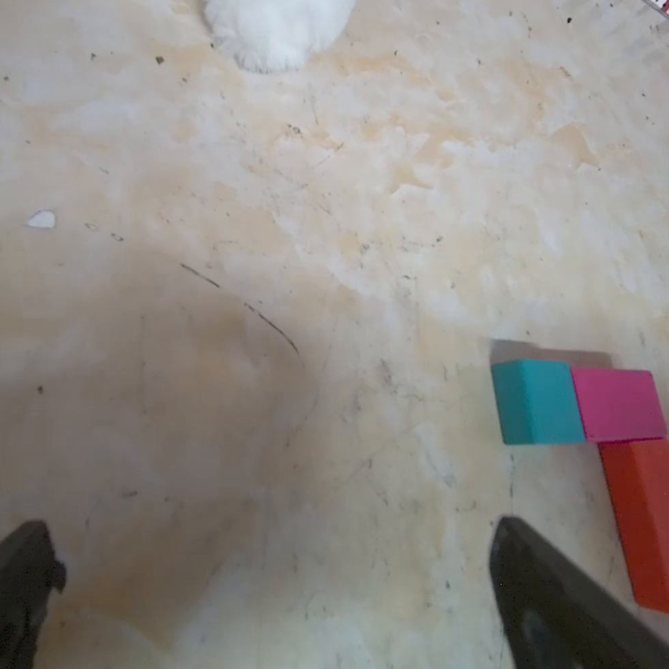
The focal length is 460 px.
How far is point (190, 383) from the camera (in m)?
0.136
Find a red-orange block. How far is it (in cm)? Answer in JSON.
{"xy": [653, 516], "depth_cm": 18.5}
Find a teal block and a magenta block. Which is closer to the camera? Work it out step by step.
Teal block: pixel (540, 417), depth ≈ 17.4 cm
Magenta block: pixel (617, 395), depth ≈ 19.8 cm
Compare the depths: 17.4 < 19.8
Closer to the camera: teal block
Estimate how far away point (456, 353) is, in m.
0.186
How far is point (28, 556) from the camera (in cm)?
8.7
